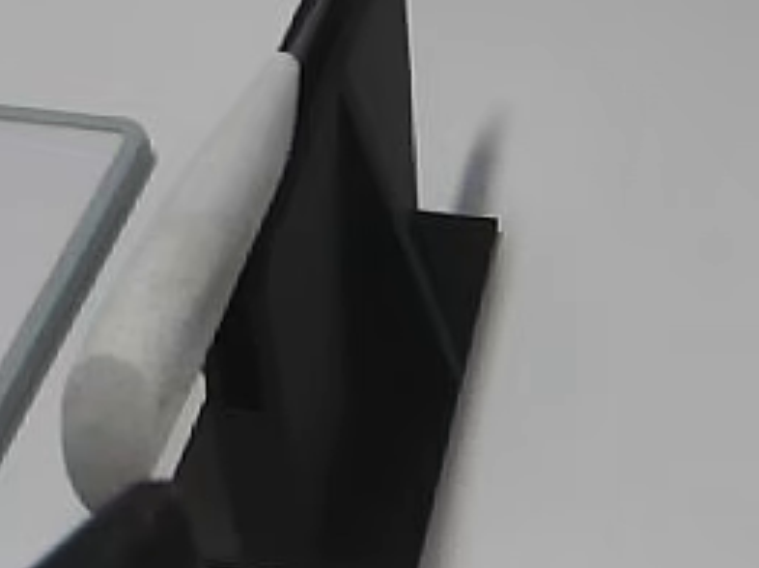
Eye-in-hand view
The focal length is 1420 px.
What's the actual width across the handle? 0.8 inches
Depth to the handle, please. 10.8 inches
